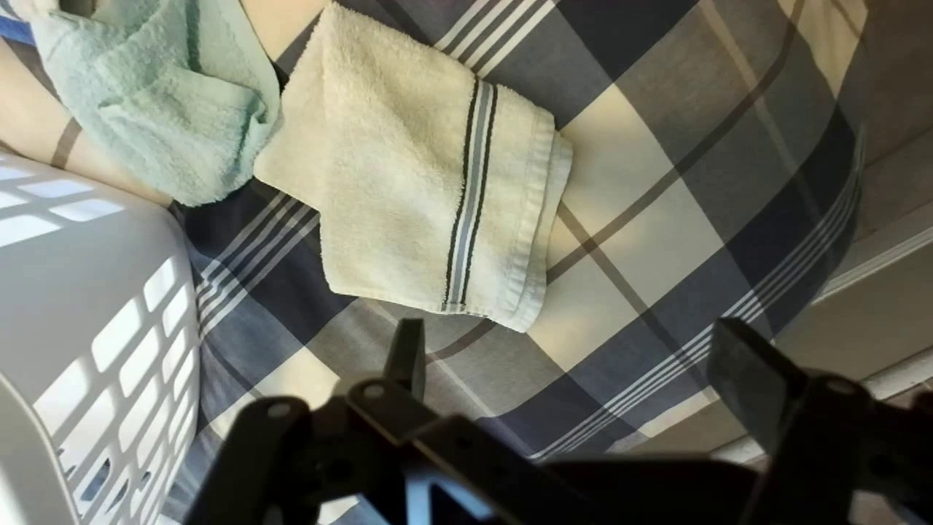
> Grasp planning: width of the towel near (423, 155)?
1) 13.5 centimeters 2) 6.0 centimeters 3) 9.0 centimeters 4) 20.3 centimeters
4
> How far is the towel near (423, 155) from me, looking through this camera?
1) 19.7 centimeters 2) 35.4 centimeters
2
